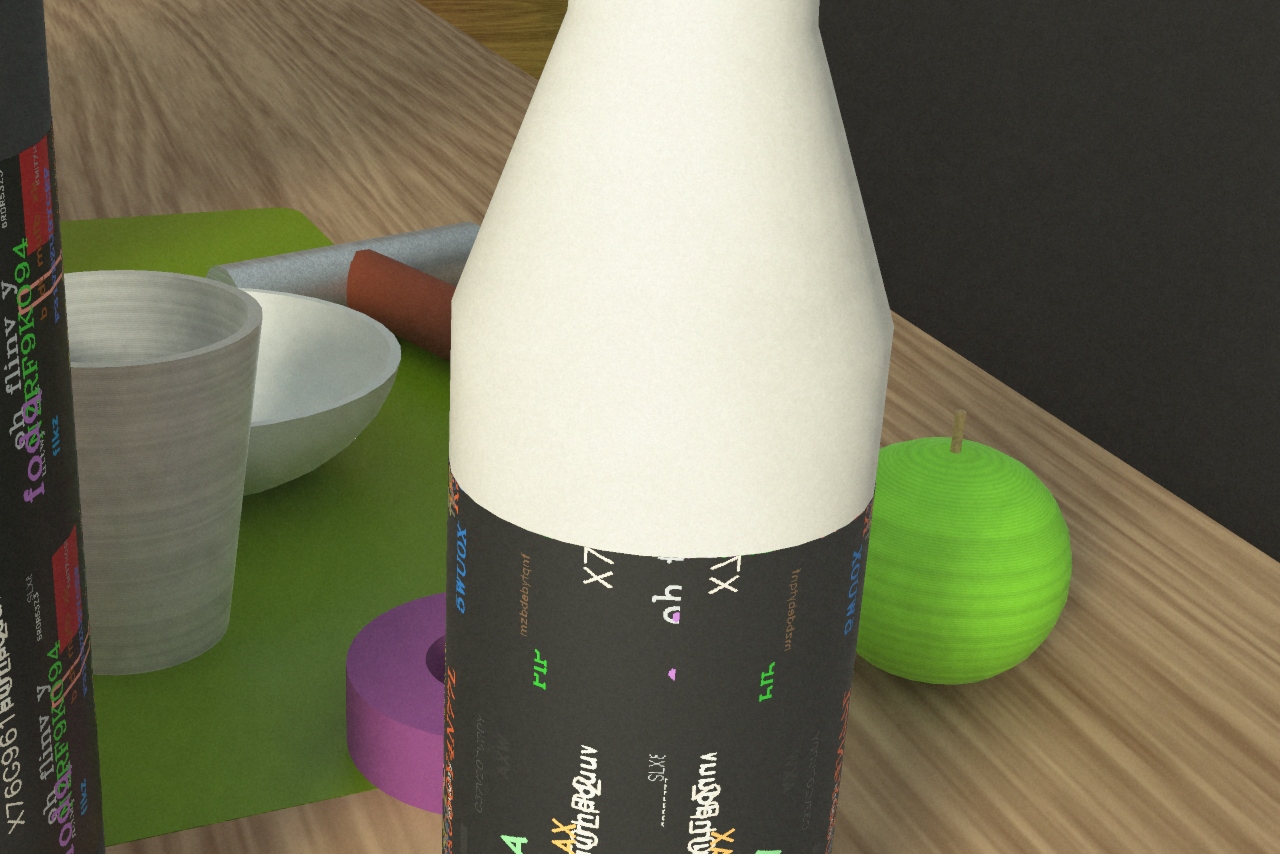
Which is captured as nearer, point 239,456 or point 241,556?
point 239,456

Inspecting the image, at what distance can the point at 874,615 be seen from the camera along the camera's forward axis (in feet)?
1.294

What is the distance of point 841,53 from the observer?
1.070m

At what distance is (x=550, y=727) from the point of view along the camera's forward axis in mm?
229

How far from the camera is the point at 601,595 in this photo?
0.219 metres

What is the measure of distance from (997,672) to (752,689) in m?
0.192

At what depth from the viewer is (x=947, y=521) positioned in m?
0.388

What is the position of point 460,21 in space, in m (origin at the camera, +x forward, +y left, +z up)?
(3.447, 0.359, 0.812)

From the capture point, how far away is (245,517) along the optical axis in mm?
479

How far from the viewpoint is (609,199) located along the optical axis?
8.17 inches

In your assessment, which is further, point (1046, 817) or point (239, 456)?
point (239, 456)

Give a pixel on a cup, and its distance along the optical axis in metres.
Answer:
[160,457], 0.375 metres

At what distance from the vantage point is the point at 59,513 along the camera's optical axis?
24.6 centimetres

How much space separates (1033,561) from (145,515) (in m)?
0.199

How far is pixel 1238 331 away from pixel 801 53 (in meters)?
0.596

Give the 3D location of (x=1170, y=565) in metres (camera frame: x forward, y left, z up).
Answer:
(0.485, -0.150, -0.039)

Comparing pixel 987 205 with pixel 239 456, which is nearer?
pixel 239 456

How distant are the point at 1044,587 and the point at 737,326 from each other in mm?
208
